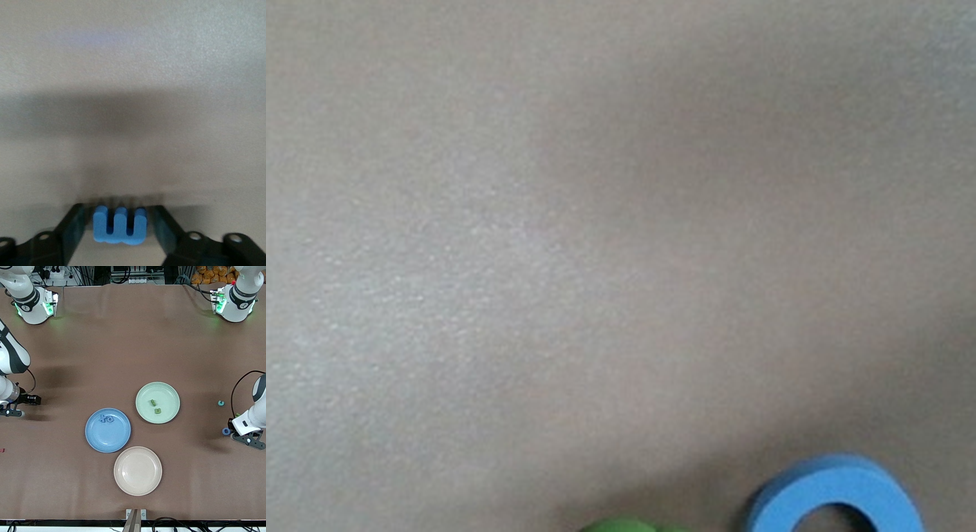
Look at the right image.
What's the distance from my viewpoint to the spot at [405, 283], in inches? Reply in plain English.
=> I'd say 6.6 inches.
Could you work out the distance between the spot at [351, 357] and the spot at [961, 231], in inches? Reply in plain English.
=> That's roughly 4.7 inches.
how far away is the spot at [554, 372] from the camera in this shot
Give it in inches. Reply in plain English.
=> I'd estimate 6.6 inches.
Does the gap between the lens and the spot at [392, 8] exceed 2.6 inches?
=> yep
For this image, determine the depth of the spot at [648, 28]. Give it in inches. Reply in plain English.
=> The camera is 6.4 inches from the spot at [648, 28].
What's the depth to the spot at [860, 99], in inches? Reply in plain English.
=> It's 6.3 inches away.
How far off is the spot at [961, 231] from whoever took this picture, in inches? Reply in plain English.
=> Roughly 6.3 inches from the viewpoint.
